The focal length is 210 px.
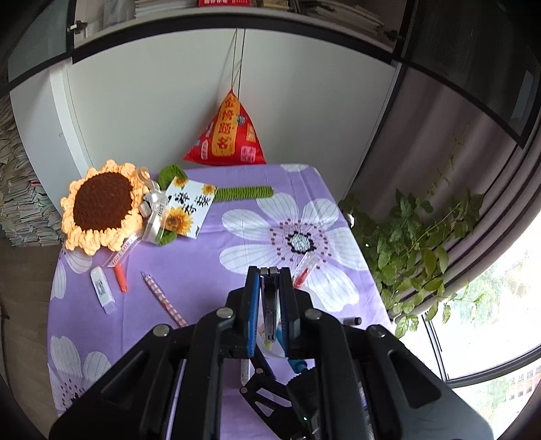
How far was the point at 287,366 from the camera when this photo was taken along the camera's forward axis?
0.706ft

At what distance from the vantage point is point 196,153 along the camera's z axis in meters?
0.47

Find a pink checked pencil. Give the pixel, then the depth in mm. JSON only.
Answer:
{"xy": [162, 298], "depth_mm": 240}

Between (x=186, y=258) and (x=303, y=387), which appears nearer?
(x=303, y=387)

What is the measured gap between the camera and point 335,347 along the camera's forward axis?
5.8cm

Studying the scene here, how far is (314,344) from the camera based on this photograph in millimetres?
68

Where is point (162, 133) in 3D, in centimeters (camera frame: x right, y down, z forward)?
(-31.8, -25.7, 50.6)

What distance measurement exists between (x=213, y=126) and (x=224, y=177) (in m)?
0.16

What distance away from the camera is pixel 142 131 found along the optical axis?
47.6cm

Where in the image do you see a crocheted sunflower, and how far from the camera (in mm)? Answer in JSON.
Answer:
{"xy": [101, 206], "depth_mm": 245}

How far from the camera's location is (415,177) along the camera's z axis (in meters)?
0.60

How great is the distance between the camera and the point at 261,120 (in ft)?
1.86

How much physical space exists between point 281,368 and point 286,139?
62.7 cm

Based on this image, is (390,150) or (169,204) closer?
(169,204)

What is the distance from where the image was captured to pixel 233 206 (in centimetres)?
36.7

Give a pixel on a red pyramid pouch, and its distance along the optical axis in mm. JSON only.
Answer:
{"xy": [227, 135], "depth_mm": 445}

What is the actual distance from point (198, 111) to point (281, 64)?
0.26 metres

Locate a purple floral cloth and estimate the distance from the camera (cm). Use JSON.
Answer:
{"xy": [210, 257], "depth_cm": 30.0}

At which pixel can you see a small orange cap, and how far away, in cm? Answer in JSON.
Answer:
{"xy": [120, 278], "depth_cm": 23.9}

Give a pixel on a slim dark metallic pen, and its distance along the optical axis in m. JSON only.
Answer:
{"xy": [271, 311], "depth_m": 0.116}

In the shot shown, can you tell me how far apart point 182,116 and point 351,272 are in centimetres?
56.1

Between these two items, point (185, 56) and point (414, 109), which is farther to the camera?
point (414, 109)

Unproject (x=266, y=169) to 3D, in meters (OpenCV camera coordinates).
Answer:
(-0.011, -0.115, 0.447)
